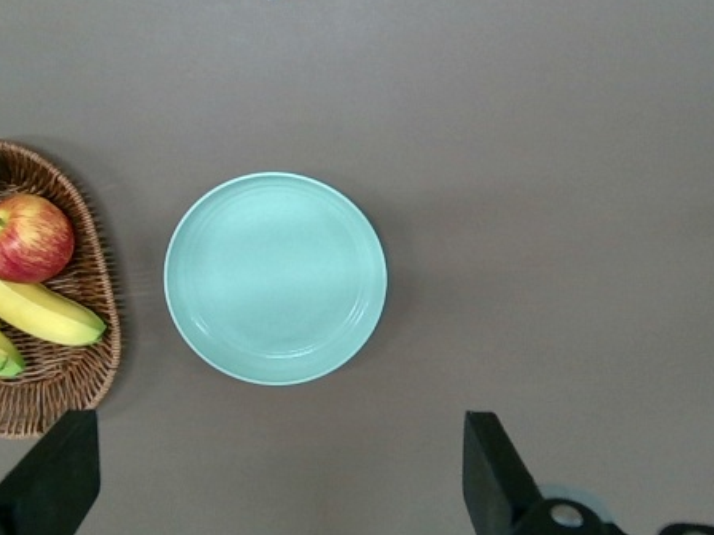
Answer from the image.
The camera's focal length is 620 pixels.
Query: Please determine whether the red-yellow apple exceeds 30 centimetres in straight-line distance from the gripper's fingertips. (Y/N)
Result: Y.
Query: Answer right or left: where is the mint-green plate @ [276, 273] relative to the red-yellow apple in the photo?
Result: Right.
